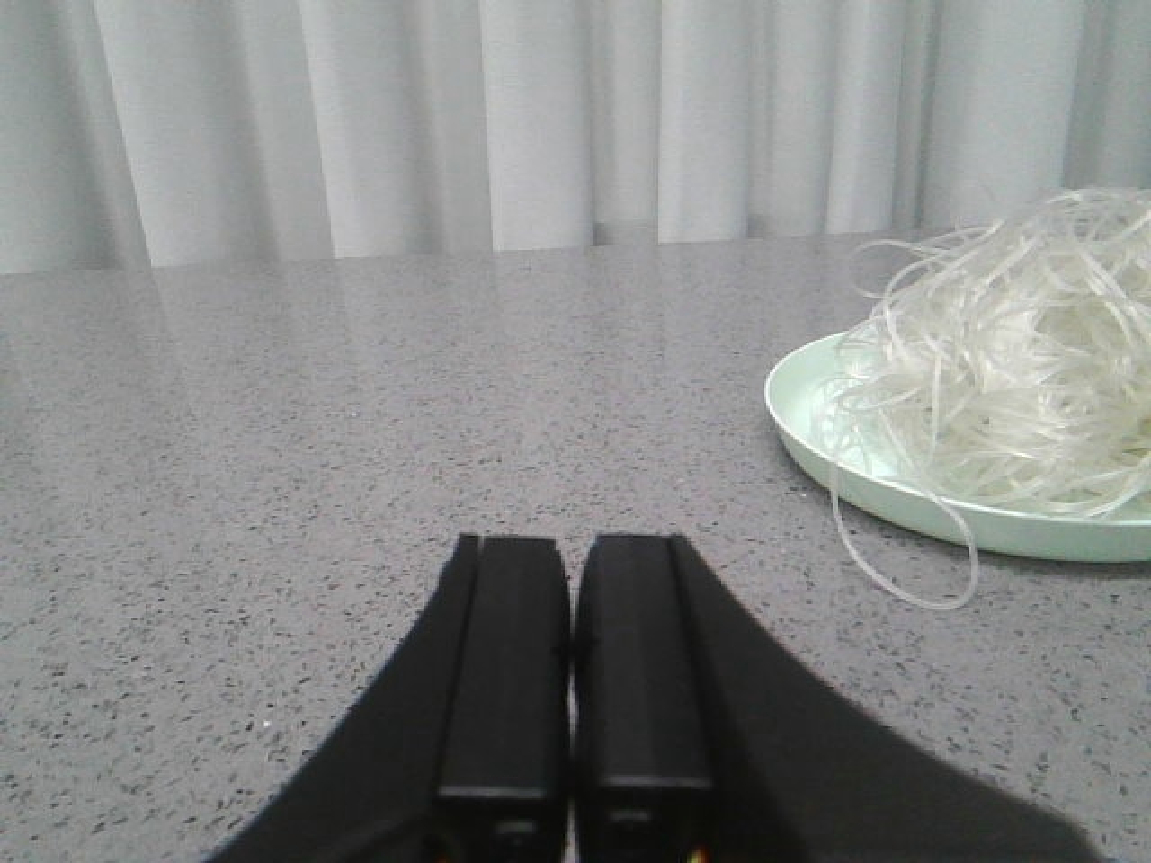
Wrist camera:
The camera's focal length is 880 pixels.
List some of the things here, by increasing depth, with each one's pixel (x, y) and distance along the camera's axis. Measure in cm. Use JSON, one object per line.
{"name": "light green plate", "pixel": [794, 391], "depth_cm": 39.0}
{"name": "white curtain", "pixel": [133, 132], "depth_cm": 69.2}

